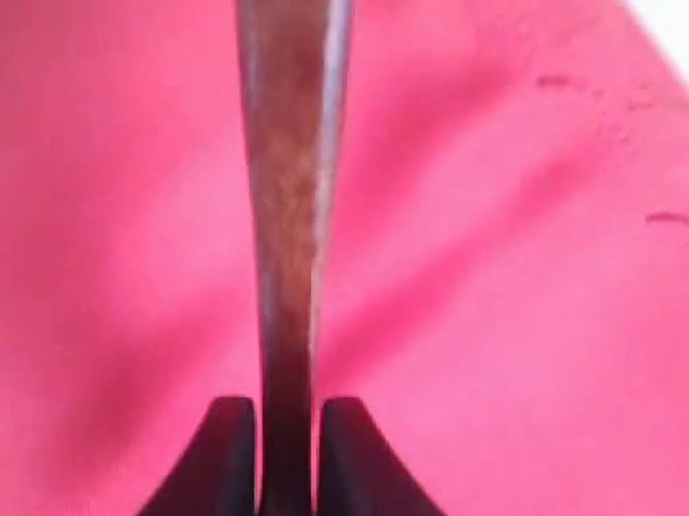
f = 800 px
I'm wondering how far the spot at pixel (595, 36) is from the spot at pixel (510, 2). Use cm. Approximately 2.1 cm
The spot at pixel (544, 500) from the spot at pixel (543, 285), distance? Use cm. Approximately 5.4 cm
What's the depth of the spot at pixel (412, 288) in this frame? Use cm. Approximately 18.9 cm
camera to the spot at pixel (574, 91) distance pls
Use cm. Approximately 18.6 cm
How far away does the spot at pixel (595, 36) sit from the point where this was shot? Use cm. Approximately 18.6 cm
